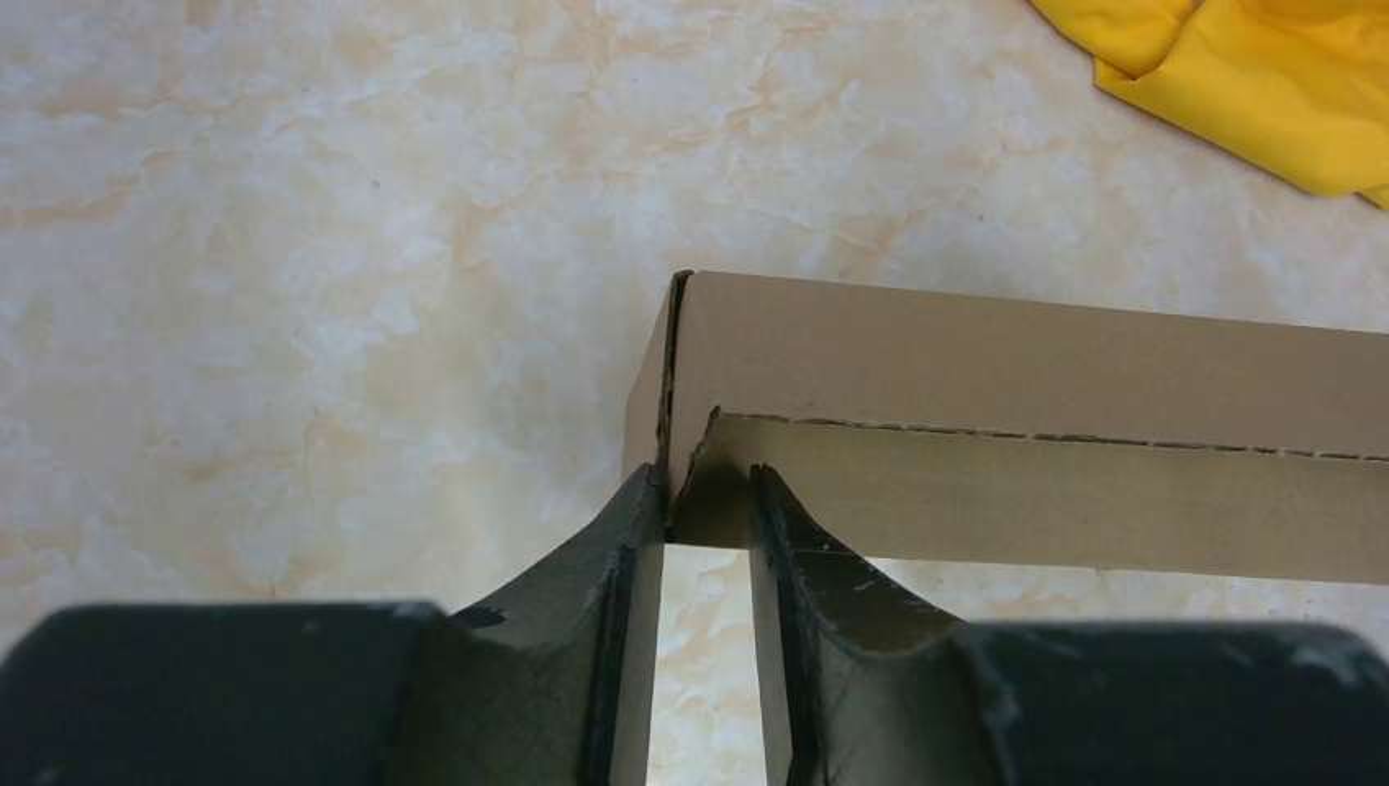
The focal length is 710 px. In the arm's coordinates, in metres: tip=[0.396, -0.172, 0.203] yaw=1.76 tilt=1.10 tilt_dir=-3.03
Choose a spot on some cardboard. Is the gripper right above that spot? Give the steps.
Cardboard: pixel (986, 429)
Spot straight below the gripper: (705, 485)
Offset right in the image ≈ 0.051 m
Offset up in the image ≈ 0.010 m
Image right, in the arm's axes = (cos(yaw), sin(yaw)) = (cos(1.76), sin(1.76)) = (-0.188, 0.982)
Image up, in the arm's axes = (-sin(yaw), cos(yaw)) = (-0.982, -0.188)
Move = offset right × image right + offset up × image up = 0.051 × (-0.188, 0.982) + 0.010 × (-0.982, -0.188) = (-0.019, 0.048) m
Target = tip + move = (0.396, -0.172) + (-0.019, 0.048) = (0.377, -0.124) m
Length of the move = √((-0.019)² + 0.048²) = 0.052 m
Lined up (within 0.02 m)? 0.052 ≥ 0.02, so no
